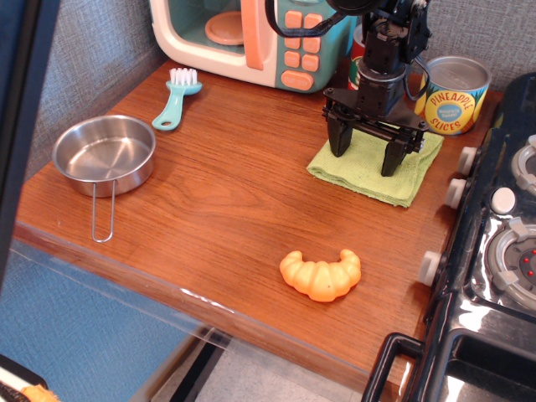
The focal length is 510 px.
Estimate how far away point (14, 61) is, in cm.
14.8
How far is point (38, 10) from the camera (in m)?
0.148
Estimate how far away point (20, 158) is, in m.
0.161
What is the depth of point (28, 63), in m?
0.151
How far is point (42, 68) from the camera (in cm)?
15.6
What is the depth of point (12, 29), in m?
0.144
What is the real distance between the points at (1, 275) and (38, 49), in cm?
7.5
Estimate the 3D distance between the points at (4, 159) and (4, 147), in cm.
0.4
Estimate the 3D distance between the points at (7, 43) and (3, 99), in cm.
1.6
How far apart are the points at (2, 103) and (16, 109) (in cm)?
0.5
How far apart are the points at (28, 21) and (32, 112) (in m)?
0.027
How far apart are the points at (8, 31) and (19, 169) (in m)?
0.043
